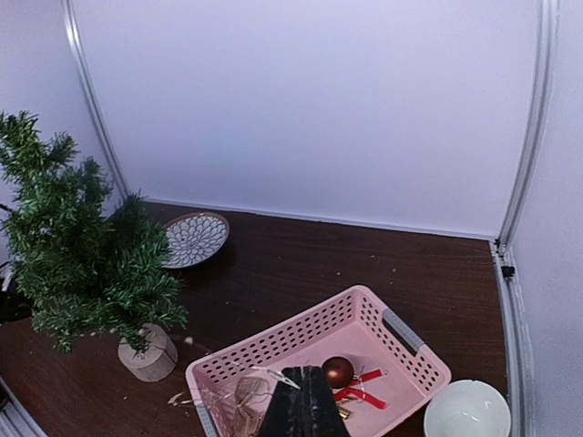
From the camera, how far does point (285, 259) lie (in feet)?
2.15

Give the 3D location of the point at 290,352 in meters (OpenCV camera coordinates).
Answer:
(-0.009, 0.217, 0.458)

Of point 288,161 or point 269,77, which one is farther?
point 288,161

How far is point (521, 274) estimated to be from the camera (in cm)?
51.8

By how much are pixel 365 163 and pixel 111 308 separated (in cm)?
56.1

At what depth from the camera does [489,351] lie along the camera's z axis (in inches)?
15.97

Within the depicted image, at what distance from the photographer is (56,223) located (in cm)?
25.1

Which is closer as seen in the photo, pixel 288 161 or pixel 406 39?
pixel 406 39

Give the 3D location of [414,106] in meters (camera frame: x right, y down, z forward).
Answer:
(0.234, -0.218, 0.555)

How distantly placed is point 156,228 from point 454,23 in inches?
23.54

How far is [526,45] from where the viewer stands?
39.9cm

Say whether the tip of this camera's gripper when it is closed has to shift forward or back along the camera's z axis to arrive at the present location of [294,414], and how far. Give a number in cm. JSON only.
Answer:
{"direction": "back", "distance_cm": 2.5}

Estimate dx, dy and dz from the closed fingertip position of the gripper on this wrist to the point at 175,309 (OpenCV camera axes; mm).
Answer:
(-142, 54, 239)

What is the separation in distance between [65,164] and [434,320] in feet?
1.95

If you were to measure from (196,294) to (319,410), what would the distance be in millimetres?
578

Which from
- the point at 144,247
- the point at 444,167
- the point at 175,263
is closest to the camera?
the point at 144,247

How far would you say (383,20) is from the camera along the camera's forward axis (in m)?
0.48

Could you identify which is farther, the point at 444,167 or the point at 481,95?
the point at 444,167

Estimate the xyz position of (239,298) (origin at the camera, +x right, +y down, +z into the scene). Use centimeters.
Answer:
(-11.0, 15.9, 57.9)

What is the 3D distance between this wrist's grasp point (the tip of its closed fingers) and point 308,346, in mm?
411

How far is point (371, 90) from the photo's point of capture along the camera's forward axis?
1.865 feet

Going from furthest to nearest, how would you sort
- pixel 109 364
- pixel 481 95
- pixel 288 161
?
pixel 288 161, pixel 481 95, pixel 109 364

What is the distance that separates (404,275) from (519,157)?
0.35 meters

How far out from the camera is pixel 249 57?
0.61 meters

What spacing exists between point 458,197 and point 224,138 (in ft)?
1.90

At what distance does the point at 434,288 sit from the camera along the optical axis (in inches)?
21.24

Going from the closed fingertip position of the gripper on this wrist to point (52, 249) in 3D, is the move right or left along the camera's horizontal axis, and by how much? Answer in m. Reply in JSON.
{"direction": "left", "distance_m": 0.261}
